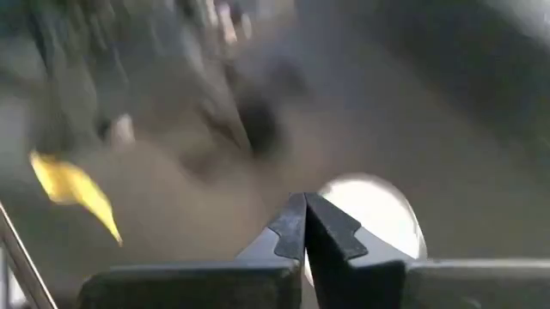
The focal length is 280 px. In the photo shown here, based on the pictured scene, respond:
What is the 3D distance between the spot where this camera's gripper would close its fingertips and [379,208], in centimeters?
15.5

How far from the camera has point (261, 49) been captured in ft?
0.912

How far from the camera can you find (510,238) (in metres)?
0.222

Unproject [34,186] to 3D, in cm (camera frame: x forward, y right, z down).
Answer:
(30.4, -26.8, 3.4)

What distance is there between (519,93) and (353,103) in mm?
137

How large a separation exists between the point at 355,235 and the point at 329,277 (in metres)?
0.013

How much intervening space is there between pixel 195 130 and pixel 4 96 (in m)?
0.247

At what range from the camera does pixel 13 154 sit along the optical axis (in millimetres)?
314

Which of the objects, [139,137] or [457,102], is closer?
[457,102]

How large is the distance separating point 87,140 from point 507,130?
15.91 inches

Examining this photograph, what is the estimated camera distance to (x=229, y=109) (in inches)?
10.88

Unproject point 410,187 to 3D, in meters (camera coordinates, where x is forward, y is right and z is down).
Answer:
(0.239, 0.113, 0.028)

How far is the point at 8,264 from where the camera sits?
11.68 inches

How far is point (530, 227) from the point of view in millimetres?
221

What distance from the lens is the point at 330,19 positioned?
0.270 meters

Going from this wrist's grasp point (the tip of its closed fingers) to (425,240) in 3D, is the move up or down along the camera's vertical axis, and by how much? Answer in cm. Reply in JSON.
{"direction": "down", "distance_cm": 5.3}

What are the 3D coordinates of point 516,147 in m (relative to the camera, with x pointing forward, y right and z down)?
(0.230, 0.196, -0.007)

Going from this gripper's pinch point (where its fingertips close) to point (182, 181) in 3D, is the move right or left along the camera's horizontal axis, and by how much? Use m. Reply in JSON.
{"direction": "left", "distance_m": 0.105}

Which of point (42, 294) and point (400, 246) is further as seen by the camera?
point (42, 294)

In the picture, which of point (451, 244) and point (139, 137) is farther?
point (139, 137)

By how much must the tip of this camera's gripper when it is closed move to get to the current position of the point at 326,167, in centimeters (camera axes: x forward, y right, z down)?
(14.4, 3.3, -0.7)

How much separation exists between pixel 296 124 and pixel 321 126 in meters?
0.023

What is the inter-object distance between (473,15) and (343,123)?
0.494 feet

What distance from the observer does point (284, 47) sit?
10.79 inches

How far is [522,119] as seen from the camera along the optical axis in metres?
0.231
